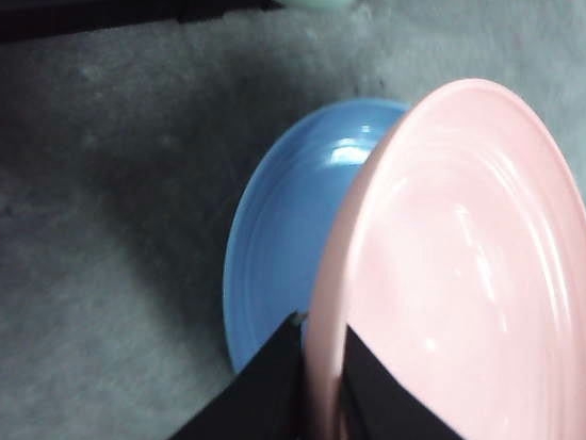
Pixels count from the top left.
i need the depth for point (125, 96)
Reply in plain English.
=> Estimated at 226 millimeters.
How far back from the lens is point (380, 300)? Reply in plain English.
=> About 164 millimeters.
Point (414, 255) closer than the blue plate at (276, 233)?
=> yes
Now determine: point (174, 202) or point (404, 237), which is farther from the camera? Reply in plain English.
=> Point (174, 202), by depth.
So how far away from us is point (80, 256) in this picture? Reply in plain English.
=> Around 209 millimeters.
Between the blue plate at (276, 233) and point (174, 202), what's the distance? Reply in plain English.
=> About 52 millimeters.
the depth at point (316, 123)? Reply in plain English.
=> I'd estimate 235 millimeters.
